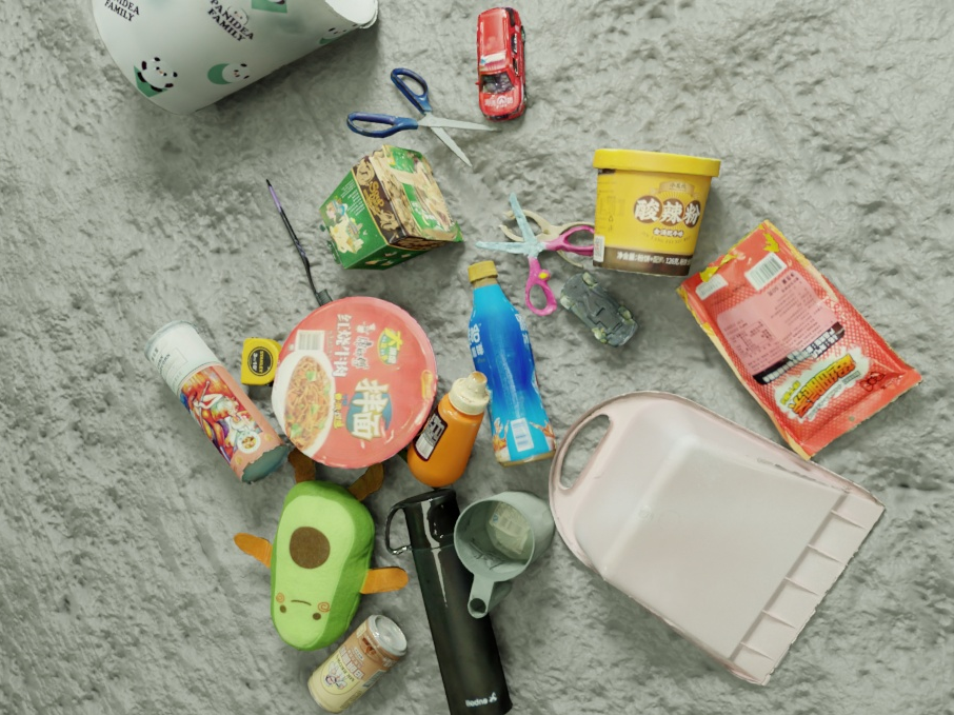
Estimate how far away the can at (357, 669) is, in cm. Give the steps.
Edge pixels: (318, 704), (397, 625)
Real span parallel to the image plane ≈ 12.9 cm
Span in pixels = √((397 − 318)² + (704 − 625)²) = 112 px
Focal length ≈ 970 px
Distance = focal length × real span / span in pixels = 970 × 12.9 / 112 = 111.7 cm
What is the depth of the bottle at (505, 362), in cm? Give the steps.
Edge pixels: (480, 261), (528, 462)
Real span parallel to the image plane ≈ 22.1 cm
Span in pixels = √((528 − 480)² + (462 − 261)²) = 207 px
Distance = focal length × real span / span in pixels = 970 × 22.1 / 207 = 103.6 cm
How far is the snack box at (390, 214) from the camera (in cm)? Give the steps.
Edge pixels: (321, 227), (436, 180)
Real span parallel to the image plane ≈ 13.8 cm
Span in pixels = √((436 − 321)² + (227 − 180)²) = 124 px
Distance = focal length × real span / span in pixels = 970 × 13.8 / 124 = 108.0 cm
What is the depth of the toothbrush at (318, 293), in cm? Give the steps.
Edge pixels: (266, 182), (327, 303)
Real span parallel to the image plane ≈ 16.3 cm
Span in pixels = √((327 − 266)² + (303 − 182)²) = 136 px
Distance = focal length × real span / span in pixels = 970 × 16.3 / 136 = 116.3 cm
